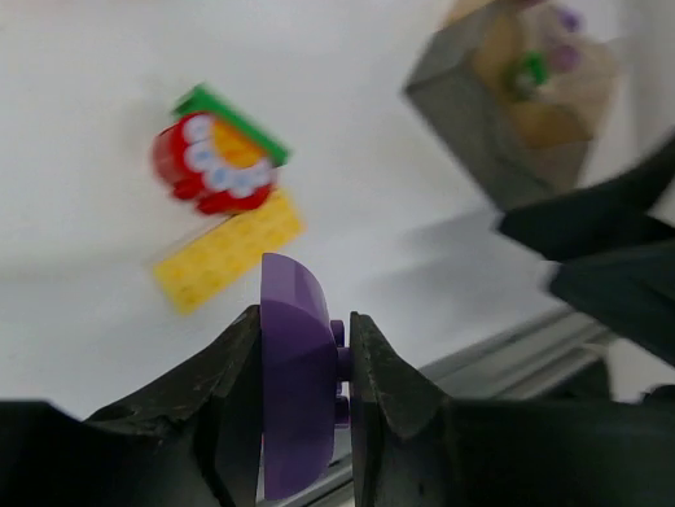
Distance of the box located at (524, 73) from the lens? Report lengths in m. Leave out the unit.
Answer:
0.418
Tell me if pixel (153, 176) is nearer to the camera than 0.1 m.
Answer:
No
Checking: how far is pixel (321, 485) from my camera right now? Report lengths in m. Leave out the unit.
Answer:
0.348
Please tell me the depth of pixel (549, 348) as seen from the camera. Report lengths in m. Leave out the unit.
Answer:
0.537
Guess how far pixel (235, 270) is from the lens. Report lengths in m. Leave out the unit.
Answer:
0.295
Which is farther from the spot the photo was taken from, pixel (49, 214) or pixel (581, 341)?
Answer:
pixel (581, 341)
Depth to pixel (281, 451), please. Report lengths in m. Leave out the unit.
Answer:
0.136
